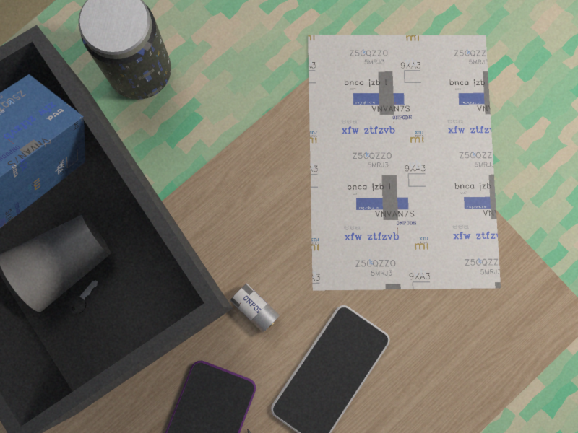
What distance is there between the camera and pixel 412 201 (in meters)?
0.752

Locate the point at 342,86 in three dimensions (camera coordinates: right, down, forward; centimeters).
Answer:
(6.2, -15.1, 76.9)

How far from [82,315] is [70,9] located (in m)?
0.354

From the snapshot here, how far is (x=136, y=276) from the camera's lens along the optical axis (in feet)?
2.381

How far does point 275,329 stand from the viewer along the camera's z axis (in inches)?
28.57

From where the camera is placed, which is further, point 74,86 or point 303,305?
point 303,305

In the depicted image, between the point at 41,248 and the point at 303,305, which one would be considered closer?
the point at 41,248

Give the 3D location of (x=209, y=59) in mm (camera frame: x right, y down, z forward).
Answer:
(-92, -182, 770)

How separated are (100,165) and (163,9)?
199 millimetres

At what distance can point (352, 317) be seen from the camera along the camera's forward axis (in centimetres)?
72.2

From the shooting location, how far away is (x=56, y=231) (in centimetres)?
67.4

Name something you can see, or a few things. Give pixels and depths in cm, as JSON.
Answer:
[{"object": "jar", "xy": [126, 46], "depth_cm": 63.1}]

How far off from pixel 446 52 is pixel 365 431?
0.441 meters

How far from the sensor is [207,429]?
0.700 m

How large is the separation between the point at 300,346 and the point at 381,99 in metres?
0.296

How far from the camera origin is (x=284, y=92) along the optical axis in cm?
76.7

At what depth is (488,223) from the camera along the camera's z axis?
0.751 meters

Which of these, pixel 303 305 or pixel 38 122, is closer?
pixel 38 122
